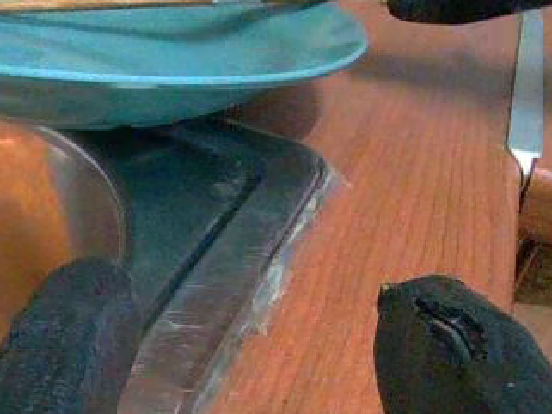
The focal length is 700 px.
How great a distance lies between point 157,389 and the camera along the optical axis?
0.154m

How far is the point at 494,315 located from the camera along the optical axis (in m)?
0.088

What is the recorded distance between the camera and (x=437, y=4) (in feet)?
1.012

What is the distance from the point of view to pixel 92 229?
0.236m

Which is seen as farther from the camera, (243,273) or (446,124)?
(446,124)

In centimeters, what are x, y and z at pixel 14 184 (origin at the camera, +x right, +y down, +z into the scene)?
(-10.6, -0.9, 27.0)

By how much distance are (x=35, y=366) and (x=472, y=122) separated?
0.282 m

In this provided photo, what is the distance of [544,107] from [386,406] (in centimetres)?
28.6

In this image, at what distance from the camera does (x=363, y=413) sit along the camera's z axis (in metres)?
0.167

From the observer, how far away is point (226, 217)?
218 mm

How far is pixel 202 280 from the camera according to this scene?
0.188 metres

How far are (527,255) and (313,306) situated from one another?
171 millimetres

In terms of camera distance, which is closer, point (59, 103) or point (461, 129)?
point (59, 103)

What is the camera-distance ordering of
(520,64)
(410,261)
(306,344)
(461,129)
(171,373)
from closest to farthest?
(171,373) < (306,344) < (410,261) < (461,129) < (520,64)

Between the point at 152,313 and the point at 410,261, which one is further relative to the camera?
the point at 410,261

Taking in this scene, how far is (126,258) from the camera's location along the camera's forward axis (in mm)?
199

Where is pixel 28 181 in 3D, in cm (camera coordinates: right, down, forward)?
(-9.8, -1.0, 26.5)

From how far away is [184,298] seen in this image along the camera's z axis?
0.594ft

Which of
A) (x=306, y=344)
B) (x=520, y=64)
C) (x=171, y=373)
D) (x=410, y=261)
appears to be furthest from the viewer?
(x=520, y=64)

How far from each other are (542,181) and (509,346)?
0.240 meters

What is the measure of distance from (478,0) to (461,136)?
0.056 metres

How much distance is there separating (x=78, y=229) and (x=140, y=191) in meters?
0.035

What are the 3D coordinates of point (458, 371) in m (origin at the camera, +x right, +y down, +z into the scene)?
(0.020, 0.018, 0.078)
